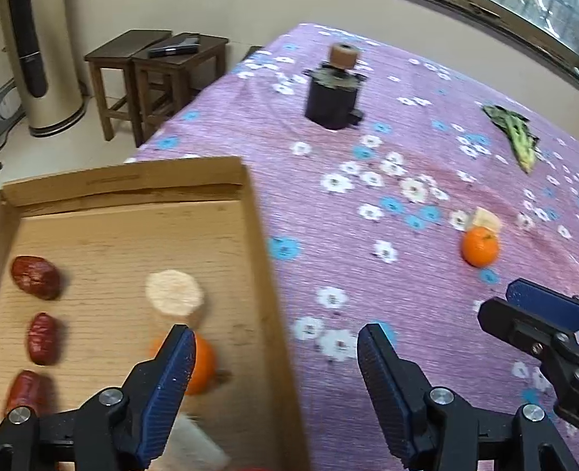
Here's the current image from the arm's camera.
What's the front-to-back distance from the spot at (x=58, y=377) to the spot at (x=484, y=151), relative to the camera in cm? Roughly is fine. Return JSON.
=> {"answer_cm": 25}
I need to know: is the cardboard tray located at (x=265, y=279) nearer the camera than the spot at (x=109, y=393) is? Return JSON.
=> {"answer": false}
Say how much deeper the spot at (x=43, y=103) sits than the spot at (x=260, y=395). (in cm) Roughly is fine. Return JSON.
=> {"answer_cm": 114}
Does the spot at (x=139, y=136) lie beyond 96 centimeters of the camera? Return JSON.
=> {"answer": true}
Quick one: depth of the spot at (x=112, y=462) in cm? Roughly is fine. Return JSON.
=> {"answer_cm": 5}
Tell me how far it is between the cardboard tray located at (x=265, y=279) and the spot at (x=484, y=151). (in cm) Roughly is fine. Return JSON.
=> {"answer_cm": 39}
